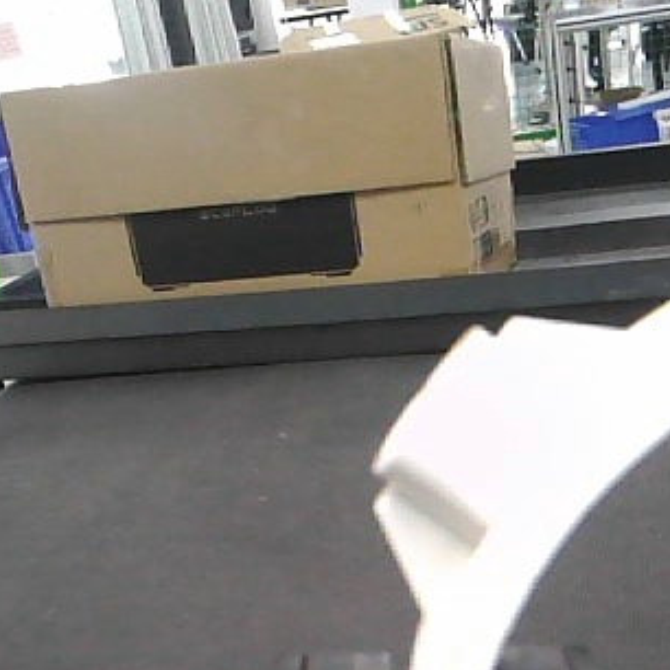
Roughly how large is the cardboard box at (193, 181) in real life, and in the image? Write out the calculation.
Physical span ≈ 49.3 cm
Edges: (22, 200), (511, 146)
Apparent span = √((511 - 22)² + (200 - 146)²) = 492 px
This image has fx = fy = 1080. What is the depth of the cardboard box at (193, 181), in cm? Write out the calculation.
Distance = focal length × physical span / apparent span = 1080 × 49.3 / 492 = 108.2 cm
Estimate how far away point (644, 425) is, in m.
0.090
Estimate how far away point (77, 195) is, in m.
1.075
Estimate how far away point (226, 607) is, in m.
0.702
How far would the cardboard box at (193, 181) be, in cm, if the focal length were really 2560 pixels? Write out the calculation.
Distance = focal length × physical span / apparent span = 2560 × 49.3 / 492 = 256.5 cm
